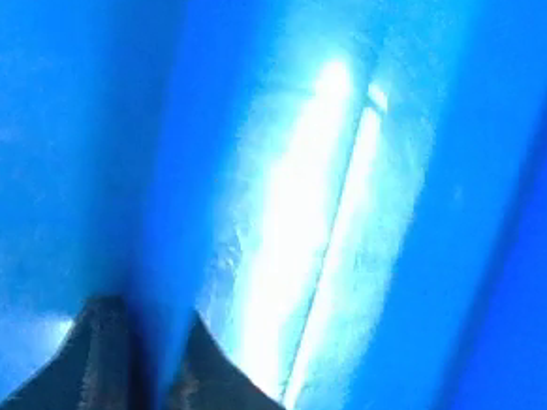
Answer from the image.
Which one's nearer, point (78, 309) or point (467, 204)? The nearer one is point (78, 309).
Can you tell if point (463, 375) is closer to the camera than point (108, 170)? Nope
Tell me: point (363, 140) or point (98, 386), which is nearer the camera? Point (98, 386) is nearer the lens.
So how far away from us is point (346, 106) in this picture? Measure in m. Depth: 0.154 meters.
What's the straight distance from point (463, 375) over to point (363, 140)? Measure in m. Just about 0.071 meters.
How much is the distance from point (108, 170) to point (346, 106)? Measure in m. roughly 0.050 meters
